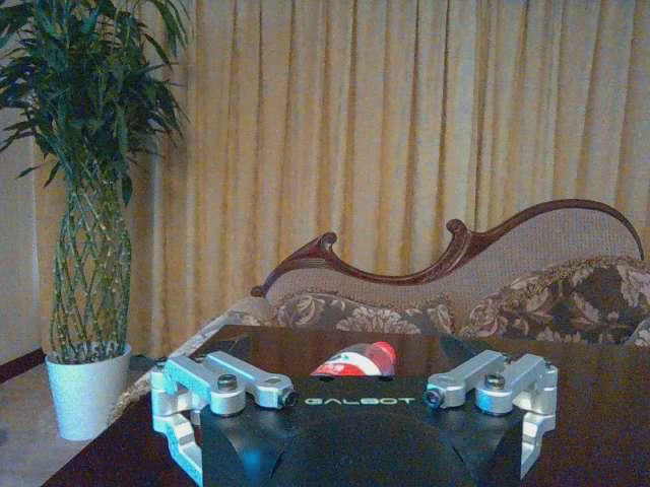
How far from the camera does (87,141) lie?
1.62 meters

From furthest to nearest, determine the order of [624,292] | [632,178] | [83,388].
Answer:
1. [632,178]
2. [83,388]
3. [624,292]

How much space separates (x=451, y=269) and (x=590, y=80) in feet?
4.67

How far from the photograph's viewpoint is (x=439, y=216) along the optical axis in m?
2.25

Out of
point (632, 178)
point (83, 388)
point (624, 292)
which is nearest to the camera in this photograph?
point (624, 292)

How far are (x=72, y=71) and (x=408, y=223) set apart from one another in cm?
172.2

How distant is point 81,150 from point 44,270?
3.925ft

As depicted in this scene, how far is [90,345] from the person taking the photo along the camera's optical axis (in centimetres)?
179.4

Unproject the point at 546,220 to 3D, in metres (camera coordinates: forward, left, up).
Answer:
(1.720, -0.951, 0.119)

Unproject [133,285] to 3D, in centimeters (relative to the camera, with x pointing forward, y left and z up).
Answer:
(240.4, 116.8, -22.7)

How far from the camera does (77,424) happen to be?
167.2 centimetres

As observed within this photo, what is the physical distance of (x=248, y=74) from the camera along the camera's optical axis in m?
2.27

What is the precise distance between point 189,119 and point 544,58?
203.2 cm

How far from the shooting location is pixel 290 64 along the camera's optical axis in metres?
2.26

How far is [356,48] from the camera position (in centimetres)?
222.5

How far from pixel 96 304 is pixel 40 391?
744 mm

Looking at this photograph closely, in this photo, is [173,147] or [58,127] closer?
[58,127]

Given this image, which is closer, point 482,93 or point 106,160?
point 106,160

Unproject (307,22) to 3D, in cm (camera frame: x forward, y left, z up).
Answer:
(223.3, 11.1, 126.8)

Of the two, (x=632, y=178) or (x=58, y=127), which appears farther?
(x=632, y=178)

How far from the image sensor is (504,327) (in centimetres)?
147.2

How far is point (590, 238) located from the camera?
1.67 meters

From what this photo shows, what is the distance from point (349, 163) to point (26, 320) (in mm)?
2131
